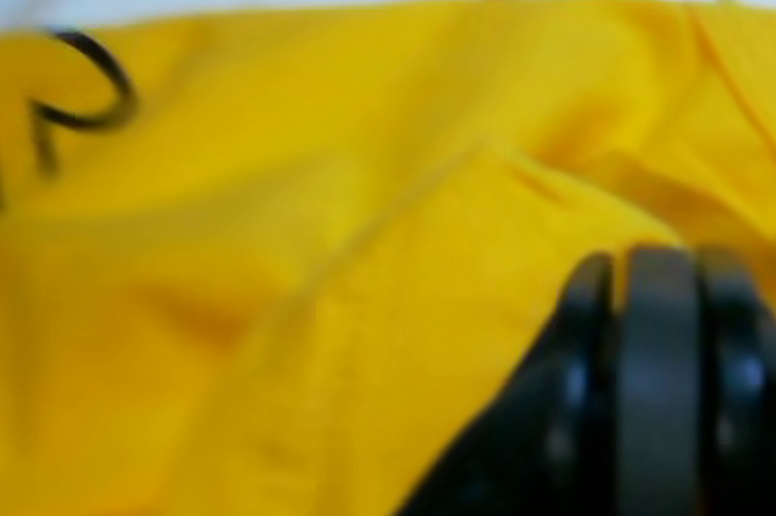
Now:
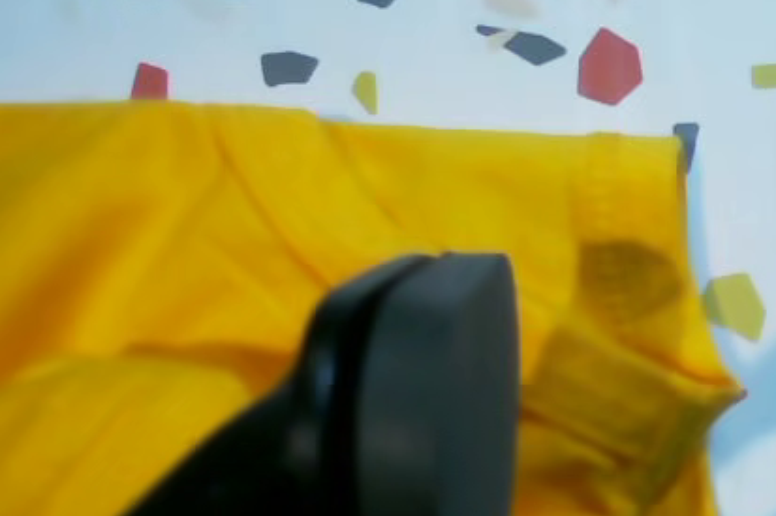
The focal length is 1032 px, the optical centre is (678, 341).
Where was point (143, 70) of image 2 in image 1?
out of view
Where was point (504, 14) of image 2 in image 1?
out of view
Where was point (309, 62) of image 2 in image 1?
out of view
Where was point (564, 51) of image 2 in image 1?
out of view
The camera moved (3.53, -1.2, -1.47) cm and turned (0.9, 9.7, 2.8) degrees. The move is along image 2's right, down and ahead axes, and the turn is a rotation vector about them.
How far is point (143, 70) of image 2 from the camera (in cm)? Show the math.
Match in image 1: out of view, so can't triangulate
Depth by eye ≈ 20.1 cm
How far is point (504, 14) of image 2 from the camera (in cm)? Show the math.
Match in image 1: out of view, so can't triangulate
Depth by eye ≈ 20.3 cm
